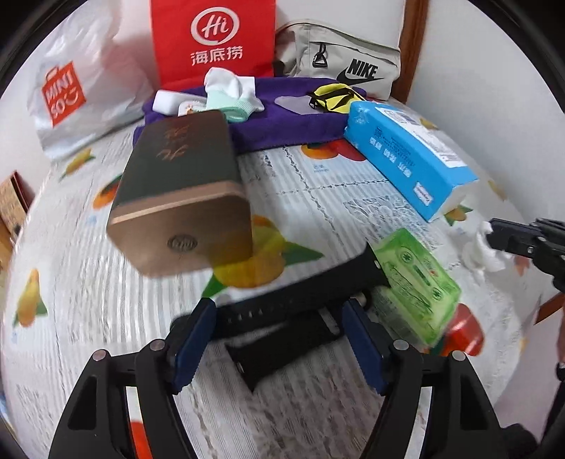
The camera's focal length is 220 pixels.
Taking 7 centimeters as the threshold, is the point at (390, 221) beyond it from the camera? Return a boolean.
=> True
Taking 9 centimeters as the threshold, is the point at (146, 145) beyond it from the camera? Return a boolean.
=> True
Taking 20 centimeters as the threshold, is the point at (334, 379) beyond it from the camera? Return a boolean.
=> False
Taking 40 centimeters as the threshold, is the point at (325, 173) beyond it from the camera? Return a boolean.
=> False
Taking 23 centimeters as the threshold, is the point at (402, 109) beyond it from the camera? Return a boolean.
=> True
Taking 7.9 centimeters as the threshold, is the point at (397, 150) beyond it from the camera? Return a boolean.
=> True
